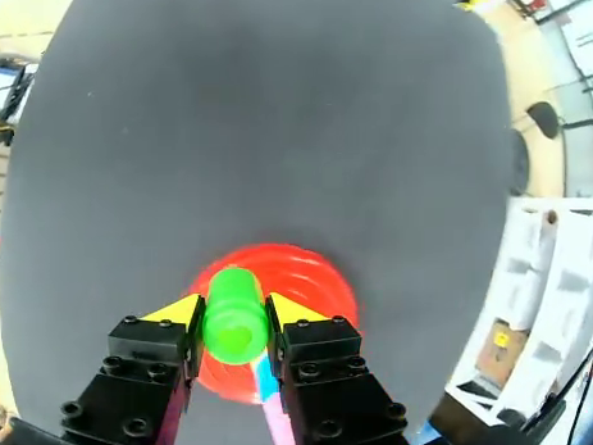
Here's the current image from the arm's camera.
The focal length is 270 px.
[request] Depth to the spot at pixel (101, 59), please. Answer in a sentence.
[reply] It's about 17.9cm away.
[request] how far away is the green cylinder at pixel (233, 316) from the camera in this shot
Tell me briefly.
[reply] Roughly 9.0cm.
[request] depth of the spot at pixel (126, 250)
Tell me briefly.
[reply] Somewhere near 20.7cm.
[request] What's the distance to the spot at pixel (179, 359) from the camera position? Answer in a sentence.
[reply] It's about 6.9cm away.
